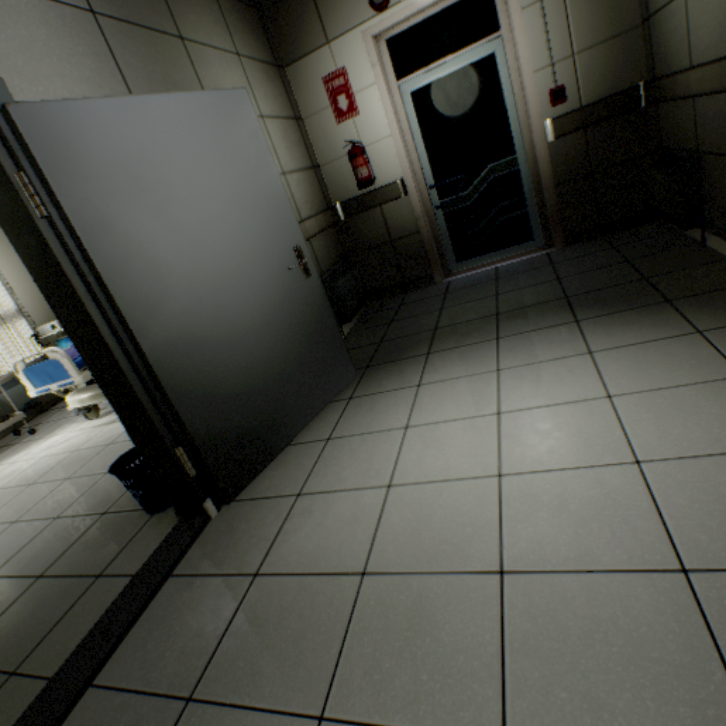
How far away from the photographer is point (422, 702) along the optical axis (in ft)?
4.02

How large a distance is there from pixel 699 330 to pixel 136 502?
3419 millimetres

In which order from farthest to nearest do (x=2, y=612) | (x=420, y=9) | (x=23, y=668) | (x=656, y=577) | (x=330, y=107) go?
1. (x=330, y=107)
2. (x=420, y=9)
3. (x=2, y=612)
4. (x=23, y=668)
5. (x=656, y=577)

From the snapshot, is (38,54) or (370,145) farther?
(370,145)

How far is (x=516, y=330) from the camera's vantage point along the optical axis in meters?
3.27

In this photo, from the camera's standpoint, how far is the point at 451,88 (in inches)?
178

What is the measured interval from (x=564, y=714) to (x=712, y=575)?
58 cm

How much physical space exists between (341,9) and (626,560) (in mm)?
4977

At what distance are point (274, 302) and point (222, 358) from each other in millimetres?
553

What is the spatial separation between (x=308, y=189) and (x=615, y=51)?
286 cm

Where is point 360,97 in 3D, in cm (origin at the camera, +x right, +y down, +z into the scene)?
(-5, -266, 459)

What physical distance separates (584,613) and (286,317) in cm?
216

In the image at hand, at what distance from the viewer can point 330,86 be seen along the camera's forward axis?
4.60 metres

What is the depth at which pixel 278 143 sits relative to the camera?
4125 mm

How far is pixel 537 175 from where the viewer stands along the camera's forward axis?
4645 mm

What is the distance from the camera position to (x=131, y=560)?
226 centimetres

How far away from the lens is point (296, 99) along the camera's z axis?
4.73 metres

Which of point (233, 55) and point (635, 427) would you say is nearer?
point (635, 427)

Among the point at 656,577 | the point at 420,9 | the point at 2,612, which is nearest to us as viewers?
the point at 656,577

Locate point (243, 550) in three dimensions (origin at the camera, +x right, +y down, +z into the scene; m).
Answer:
(-0.56, 0.87, 2.05)

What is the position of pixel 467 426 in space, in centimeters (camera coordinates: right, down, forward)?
(53, 33, 238)

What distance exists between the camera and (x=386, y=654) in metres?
1.38

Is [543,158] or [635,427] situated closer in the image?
[635,427]
